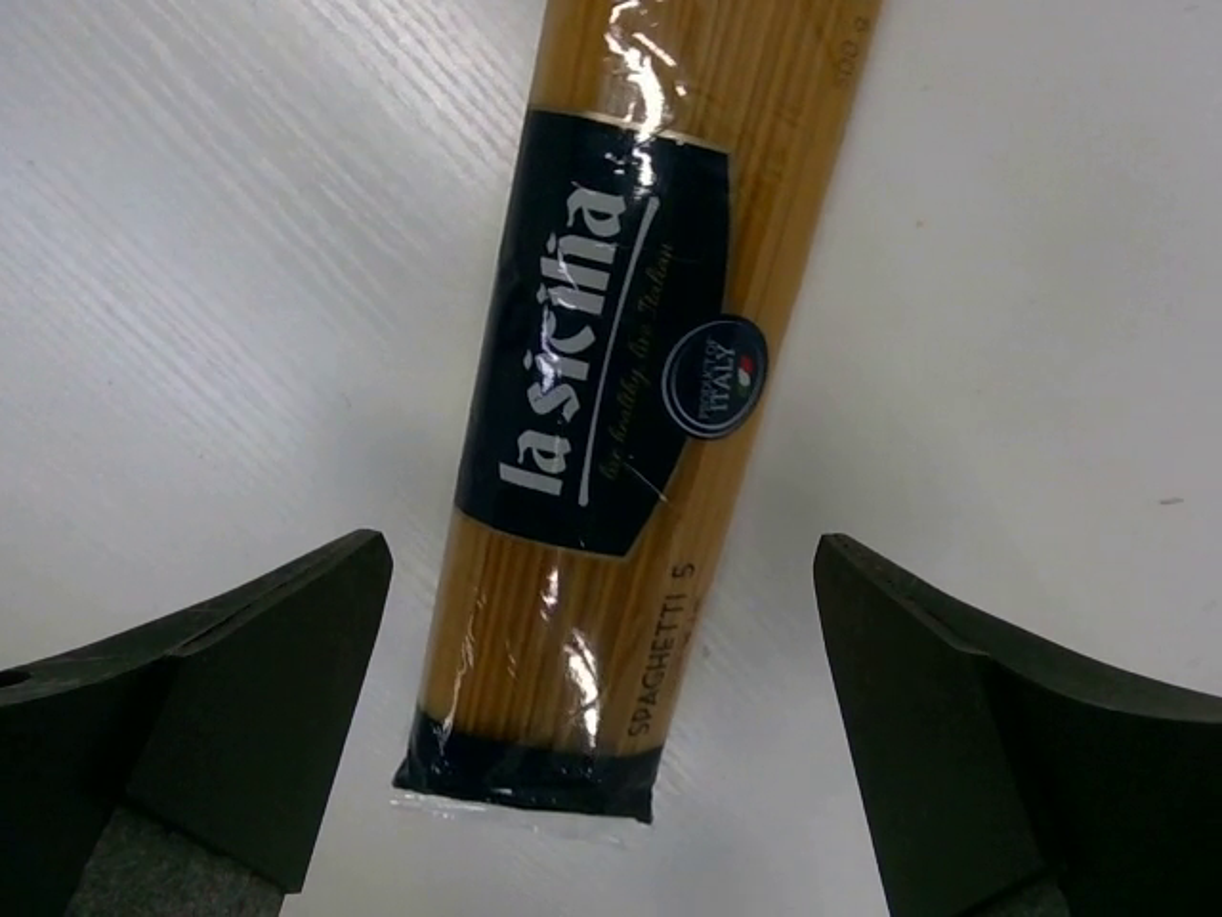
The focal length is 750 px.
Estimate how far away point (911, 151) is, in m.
0.202
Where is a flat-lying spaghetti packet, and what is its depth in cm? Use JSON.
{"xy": [684, 119], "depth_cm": 16.5}
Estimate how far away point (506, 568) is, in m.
0.194
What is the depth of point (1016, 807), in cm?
7.3
